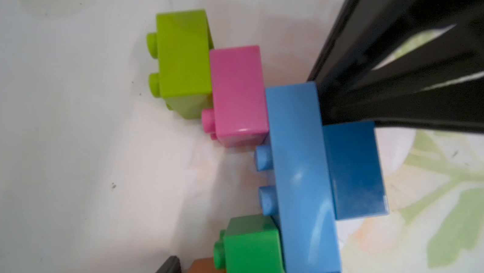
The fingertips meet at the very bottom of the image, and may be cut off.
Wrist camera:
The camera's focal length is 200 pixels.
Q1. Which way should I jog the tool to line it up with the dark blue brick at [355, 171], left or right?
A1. right

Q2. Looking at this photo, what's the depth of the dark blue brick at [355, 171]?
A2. 7.5 cm

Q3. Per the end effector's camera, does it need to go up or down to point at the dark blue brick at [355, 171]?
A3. up

